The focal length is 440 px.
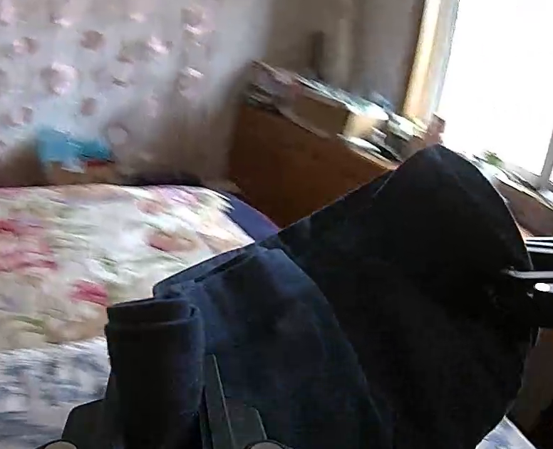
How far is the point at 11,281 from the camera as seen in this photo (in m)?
0.78

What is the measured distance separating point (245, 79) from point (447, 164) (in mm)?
2142

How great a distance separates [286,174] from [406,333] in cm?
184.2

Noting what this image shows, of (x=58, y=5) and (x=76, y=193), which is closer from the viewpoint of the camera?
(x=76, y=193)

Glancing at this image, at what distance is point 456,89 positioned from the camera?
1.87 metres

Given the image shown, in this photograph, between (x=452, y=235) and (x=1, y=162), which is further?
(x=1, y=162)

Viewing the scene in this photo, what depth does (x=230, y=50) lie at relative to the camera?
2096 mm

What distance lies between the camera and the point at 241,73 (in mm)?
2195

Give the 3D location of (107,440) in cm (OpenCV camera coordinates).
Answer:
(-3.2, 4.4, 7.6)

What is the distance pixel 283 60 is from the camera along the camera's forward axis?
231.9 cm

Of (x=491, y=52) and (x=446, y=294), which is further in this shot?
(x=491, y=52)

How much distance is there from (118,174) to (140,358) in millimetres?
1882

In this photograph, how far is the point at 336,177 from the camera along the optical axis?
1.79 meters

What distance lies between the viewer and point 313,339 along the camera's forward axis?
182 millimetres

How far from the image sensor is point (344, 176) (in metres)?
1.76

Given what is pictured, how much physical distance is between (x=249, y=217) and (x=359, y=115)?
2.327 feet

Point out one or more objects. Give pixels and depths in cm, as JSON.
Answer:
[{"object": "navy garment", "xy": [354, 326], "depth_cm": 19.2}]

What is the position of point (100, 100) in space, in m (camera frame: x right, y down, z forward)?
(-0.759, -0.571, 1.813)
